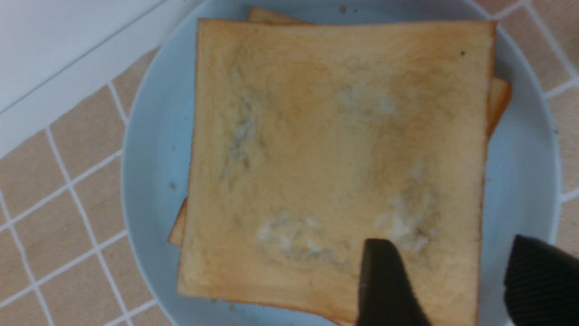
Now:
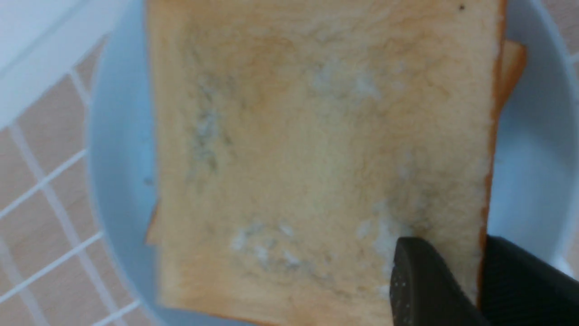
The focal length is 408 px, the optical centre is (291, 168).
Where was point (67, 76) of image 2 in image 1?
[106, 87]
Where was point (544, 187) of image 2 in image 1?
[526, 202]
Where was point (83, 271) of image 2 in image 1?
[100, 270]
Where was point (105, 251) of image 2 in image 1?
[124, 251]
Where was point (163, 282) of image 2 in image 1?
[188, 273]
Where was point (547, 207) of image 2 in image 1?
[528, 219]
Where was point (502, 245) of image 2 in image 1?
on the gripper
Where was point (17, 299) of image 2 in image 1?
[31, 296]
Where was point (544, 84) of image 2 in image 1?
[526, 115]
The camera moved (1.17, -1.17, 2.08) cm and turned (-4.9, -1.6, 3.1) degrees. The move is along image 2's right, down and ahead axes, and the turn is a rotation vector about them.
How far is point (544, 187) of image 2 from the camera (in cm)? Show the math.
Match in image 1: (526, 202)
Lens distortion: small
Corrected for the turn = (526, 202) rotated by (4.9, 1.6, -3.1) degrees = (541, 154)
Parallax in y = 154 - 187 = -33 px
Pixels from centre = 154 - 168 = -14 px
Depth = (focal length * move down - pixels from centre * move ahead) / parallax = (408 * (-1.17) - (-14) * 2.08) / (-33) = (-477.36 - (-29.12)) / (-33) = -448.24 / (-33) = 13.6 cm
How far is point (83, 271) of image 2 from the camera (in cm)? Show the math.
Match in image 1: (100, 270)
Lens distortion: small
Corrected for the turn = (100, 270) rotated by (4.9, 1.6, -3.1) degrees = (122, 242)
Parallax in x = 122 - 83 = 39 px
Pixels from centre = 122 - 291 = -169 px
Depth = (focal length * move right - pixels from centre * move ahead) / parallax = (408 * 1.17 - (-169) * 2.08) / 39 = (477.36 - (-351.52)) / 39 = 828.88 / 39 = 21.3 cm
